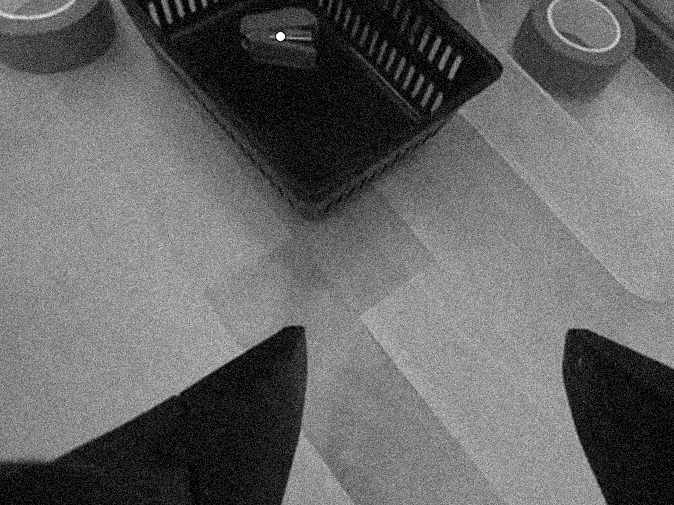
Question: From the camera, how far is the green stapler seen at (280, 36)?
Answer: Approximately 27.7cm

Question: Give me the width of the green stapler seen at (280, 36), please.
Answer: Approximately 3.6cm

